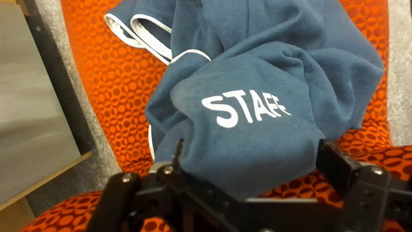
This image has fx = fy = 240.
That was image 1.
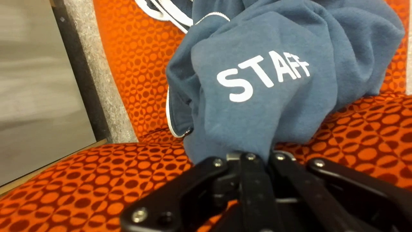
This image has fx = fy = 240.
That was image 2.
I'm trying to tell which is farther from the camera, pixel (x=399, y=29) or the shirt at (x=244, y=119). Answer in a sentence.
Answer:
It would be pixel (x=399, y=29).
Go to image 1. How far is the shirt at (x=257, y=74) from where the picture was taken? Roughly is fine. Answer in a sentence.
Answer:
It's roughly 21 centimetres from the lens.
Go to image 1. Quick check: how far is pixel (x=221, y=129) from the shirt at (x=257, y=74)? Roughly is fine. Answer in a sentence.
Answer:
I get 9 centimetres.
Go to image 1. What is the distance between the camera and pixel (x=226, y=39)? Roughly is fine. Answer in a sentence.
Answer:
Pixel (x=226, y=39) sits about 27 centimetres away.
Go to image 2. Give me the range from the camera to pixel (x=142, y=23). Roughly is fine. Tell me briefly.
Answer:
Depth: 42 centimetres.
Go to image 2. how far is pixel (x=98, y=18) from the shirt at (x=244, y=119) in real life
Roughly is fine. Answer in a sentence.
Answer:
I'd say 41 centimetres.
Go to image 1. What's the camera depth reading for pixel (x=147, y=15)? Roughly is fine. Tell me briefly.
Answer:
32 centimetres from the camera.
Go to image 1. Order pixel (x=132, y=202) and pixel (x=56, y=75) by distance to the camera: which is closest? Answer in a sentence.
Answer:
It's pixel (x=132, y=202).
